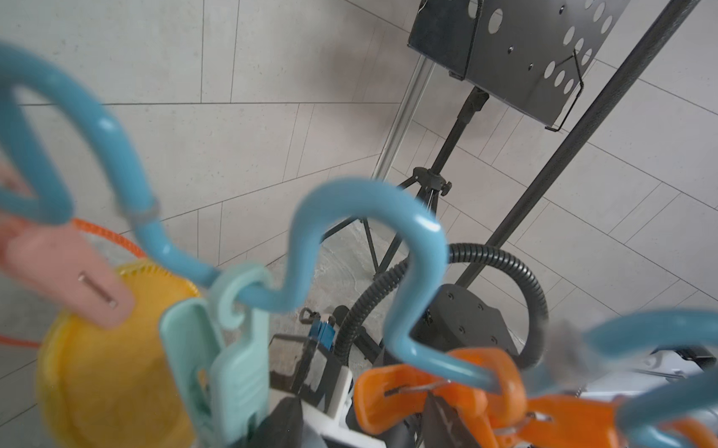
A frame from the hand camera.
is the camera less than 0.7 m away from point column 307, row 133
yep
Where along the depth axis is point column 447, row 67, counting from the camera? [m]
around 0.321 m
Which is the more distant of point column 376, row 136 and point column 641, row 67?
point column 376, row 136
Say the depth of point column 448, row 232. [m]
around 0.831 m
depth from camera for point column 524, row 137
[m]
around 0.663 m
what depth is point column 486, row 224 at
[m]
around 0.766 m
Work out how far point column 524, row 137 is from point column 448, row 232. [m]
around 0.296 m
